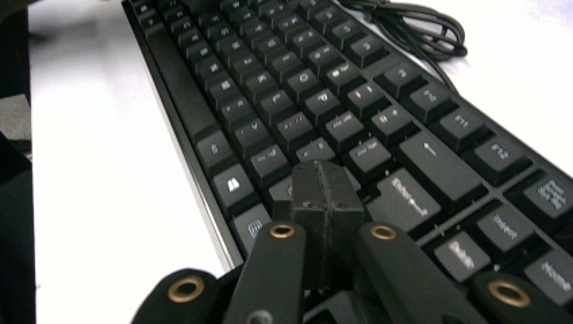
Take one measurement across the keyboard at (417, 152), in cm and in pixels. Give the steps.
True size ~ 18.4 cm
Edge pixels: (169, 117), (565, 174)
Size in pixels = sqrt((565 - 169)**2 + (174 - 117)**2) = 400 px
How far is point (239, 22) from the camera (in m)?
0.197
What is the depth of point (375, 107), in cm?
14.2
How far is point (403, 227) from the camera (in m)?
0.109
